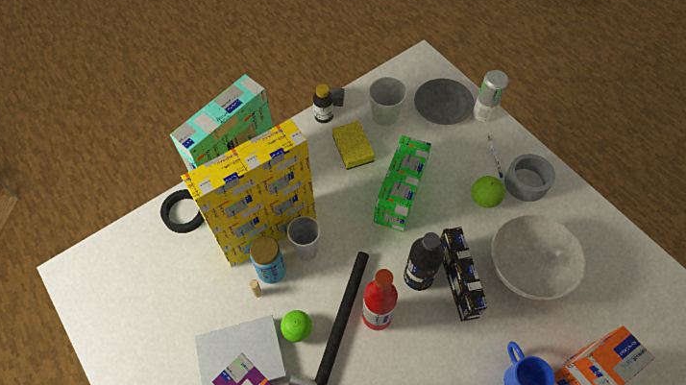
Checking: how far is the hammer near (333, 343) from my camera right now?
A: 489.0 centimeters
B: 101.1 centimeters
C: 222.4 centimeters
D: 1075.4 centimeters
B
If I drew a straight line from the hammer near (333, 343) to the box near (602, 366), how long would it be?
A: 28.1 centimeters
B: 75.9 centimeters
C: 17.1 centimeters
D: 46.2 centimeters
D
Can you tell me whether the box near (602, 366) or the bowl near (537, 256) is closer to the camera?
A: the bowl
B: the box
B
